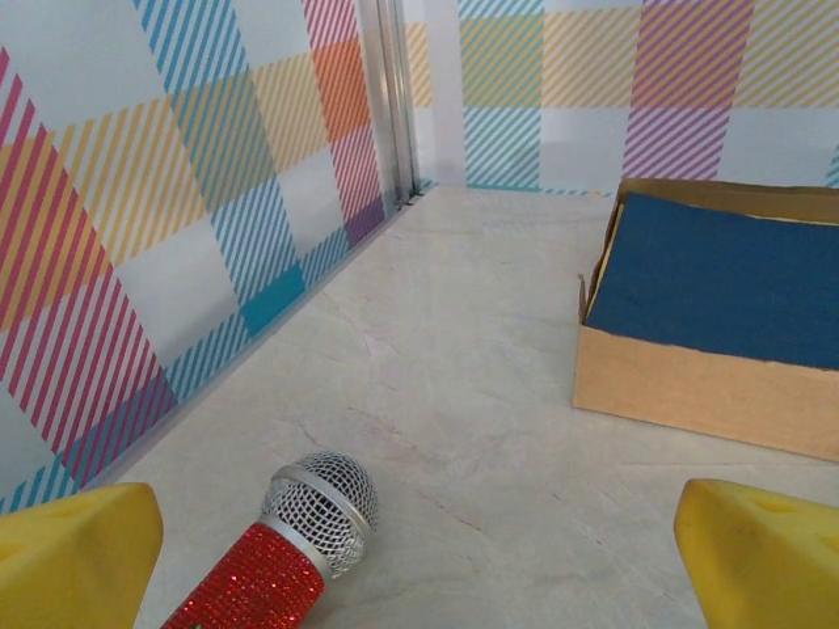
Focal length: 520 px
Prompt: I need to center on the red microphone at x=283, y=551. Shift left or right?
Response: Left

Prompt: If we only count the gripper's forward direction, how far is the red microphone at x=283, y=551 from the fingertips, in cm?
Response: 6.5 centimetres

